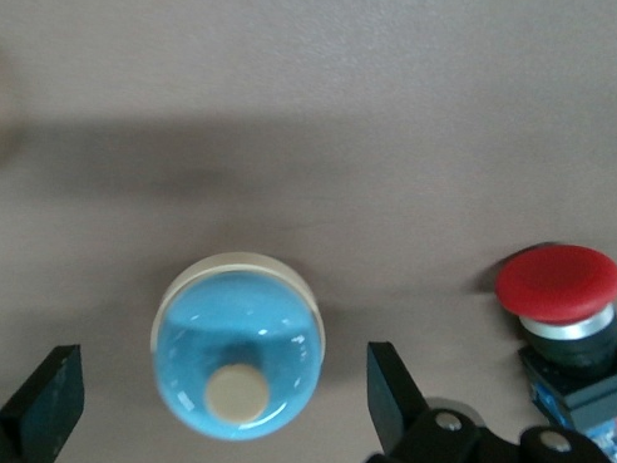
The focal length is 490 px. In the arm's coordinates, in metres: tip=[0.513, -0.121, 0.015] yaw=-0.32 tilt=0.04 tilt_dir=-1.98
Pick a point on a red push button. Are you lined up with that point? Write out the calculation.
Red push button: pixel (563, 304)
Where the gripper would land: (224, 353)
Offset right in the picture ≈ 0.111 m
Offset up in the picture ≈ 0.019 m
Picture right, in the arm's axes = (cos(yaw), sin(yaw)) = (cos(-0.32), sin(-0.32)) = (0.949, -0.315)
Picture up, in the arm's axes = (-sin(yaw), cos(yaw)) = (0.315, 0.949)
Move = offset right × picture right + offset up × picture up = 0.111 × (0.949, -0.315) + 0.019 × (0.315, 0.949) = (0.111, -0.017) m
Goal = tip + move = (0.513, -0.121) + (0.111, -0.017) = (0.624, -0.138) m
Distance to move = √(0.111² + (-0.017)²) = 0.112 m
Lined up (within 0.02 m)? 0.112 ≥ 0.02, so no
